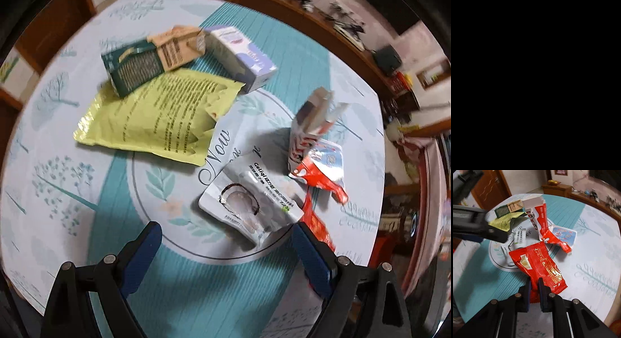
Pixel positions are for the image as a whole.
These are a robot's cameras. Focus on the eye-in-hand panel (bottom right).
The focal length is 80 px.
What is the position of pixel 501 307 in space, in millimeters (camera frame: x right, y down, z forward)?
(-34, 51, 58)

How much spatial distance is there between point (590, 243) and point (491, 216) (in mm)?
423

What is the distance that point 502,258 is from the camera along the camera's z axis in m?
0.180

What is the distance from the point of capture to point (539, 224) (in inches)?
6.35

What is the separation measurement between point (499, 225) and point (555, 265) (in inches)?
7.74

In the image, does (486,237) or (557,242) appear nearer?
(486,237)

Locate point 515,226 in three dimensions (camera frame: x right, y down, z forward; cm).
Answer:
(-6.4, -8.5, 22.8)

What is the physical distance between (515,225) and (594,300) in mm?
286

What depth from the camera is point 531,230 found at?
0.207 m

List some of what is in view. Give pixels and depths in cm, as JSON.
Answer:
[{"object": "red wrapper", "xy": [537, 265], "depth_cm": 12.9}]

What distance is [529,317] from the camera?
10.9cm

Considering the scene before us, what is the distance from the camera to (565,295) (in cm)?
12.0

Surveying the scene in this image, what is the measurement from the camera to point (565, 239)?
168 mm

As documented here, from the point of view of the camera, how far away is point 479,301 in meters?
0.132

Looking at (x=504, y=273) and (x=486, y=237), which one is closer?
(x=486, y=237)

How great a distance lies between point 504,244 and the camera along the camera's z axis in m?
0.201

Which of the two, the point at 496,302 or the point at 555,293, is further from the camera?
the point at 555,293

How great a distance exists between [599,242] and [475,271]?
1.164ft
